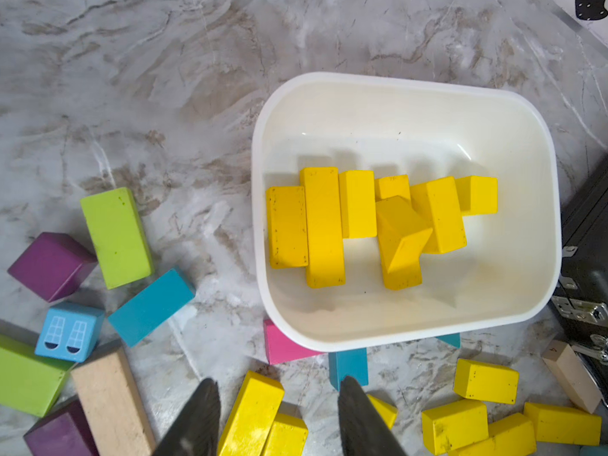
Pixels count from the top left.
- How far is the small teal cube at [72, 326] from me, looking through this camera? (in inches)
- 7.1in
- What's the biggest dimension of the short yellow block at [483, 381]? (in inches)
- 2.4in
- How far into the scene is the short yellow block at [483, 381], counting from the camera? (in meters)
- 0.264m
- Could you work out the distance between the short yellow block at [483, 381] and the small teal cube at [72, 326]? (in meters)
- 0.336m
